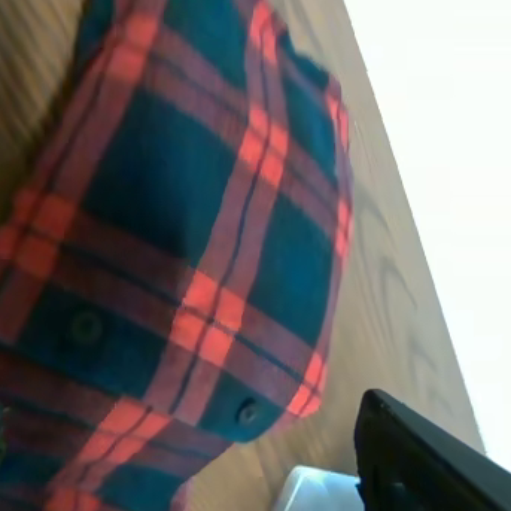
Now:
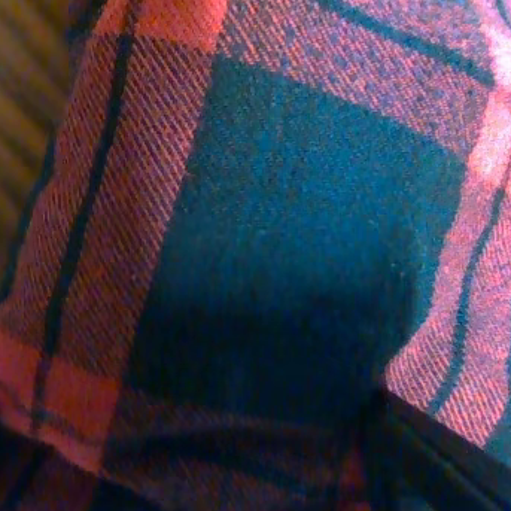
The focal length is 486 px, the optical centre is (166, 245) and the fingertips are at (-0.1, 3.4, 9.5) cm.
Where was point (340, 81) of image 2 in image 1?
[183, 106]
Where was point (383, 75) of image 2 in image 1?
[201, 108]
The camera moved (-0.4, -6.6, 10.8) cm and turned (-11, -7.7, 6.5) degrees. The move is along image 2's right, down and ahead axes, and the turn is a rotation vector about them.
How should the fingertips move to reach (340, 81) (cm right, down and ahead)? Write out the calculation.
Match in image 1: (183, 106)
Lens distortion: small
Corrected for the turn = (183, 106) rotated by (11, 7.7, -6.5) degrees = (230, -10)
Parallax in x = 230 − 340 = -110 px
Pixels from centre = 230 − 166 = 64 px
Depth = (focal length × move right − pixels from centre × move ahead) / parallax = (486 × (-0.4) − 64 × 10.8) / (-110) = (-194.4 − 691.2) / (-110) = -885.6 / (-110) = 8.1 cm
Right of the camera = (x − centre x) × depth / focal length = (340 − 166) × 8.1 / 486 = 2.9 cm
Down from the camera = (y − centre y) × depth / focal length = (81 − 245) × 8.1 / 486 = -2.7 cm
From the fingertips = (right, down, depth) − fingertips = (2.9, -2.7, 8.1) − (-0.1, 3.4, 9.5) = (3.0, -6.1, -1.4) cm
Would the fingertips close on that exact spot? no
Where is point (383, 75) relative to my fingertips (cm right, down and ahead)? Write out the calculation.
Match in image 1: (201, 108)
Lens distortion: small
Corrected for the turn = (201, 108) rotated by (11, 7.7, -6.5) degrees = (250, -11)
Parallax in x = 250 − 383 = -133 px
Pixels from centre = 250 − 166 = 84 px
Depth = (focal length × move right − pixels from centre × move ahead) / parallax = (486 × (-0.4) − 84 × 10.8) / (-133) = (-194.4 − 907.2) / (-133) = -1101.6 / (-133) = 8.3 cm
Right of the camera = (x − centre x) × depth / focal length = (383 − 166) × 8.3 / 486 = 3.7 cm
Down from the camera = (y − centre y) × depth / focal length = (75 − 245) × 8.3 / 486 = -2.9 cm
From the fingertips = (right, down, depth) − fingertips = (3.7, -2.9, 8.3) − (-0.1, 3.4, 9.5) = (3.8, -6.3, -1.2) cm
Would the fingertips close on that exact spot? no
